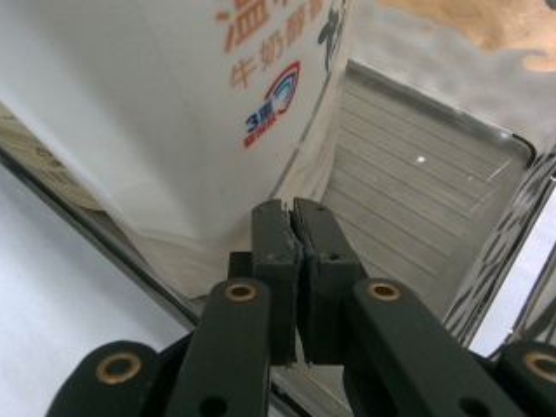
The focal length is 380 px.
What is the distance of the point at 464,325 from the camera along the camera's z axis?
142 mm

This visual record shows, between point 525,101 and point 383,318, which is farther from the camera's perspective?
point 525,101

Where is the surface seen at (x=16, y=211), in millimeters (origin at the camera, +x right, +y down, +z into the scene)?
(-127, 1, 175)

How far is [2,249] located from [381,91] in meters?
0.198

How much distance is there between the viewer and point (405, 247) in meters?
0.160

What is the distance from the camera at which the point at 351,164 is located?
0.178 meters

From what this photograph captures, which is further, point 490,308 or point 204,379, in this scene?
point 490,308

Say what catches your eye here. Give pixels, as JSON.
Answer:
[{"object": "white bottle", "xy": [148, 112]}]

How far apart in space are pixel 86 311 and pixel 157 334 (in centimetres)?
3.4

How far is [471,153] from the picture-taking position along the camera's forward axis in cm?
17.7

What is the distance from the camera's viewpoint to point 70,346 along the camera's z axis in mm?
148

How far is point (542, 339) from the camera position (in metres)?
0.076

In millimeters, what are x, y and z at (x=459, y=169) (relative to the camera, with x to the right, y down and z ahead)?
(81, -18, 174)

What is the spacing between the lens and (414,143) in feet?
0.593

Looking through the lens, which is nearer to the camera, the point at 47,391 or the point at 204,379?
the point at 204,379

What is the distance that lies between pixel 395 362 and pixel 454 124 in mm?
157

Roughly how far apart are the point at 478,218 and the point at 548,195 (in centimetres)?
3.2

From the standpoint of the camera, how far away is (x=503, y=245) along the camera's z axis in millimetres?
142
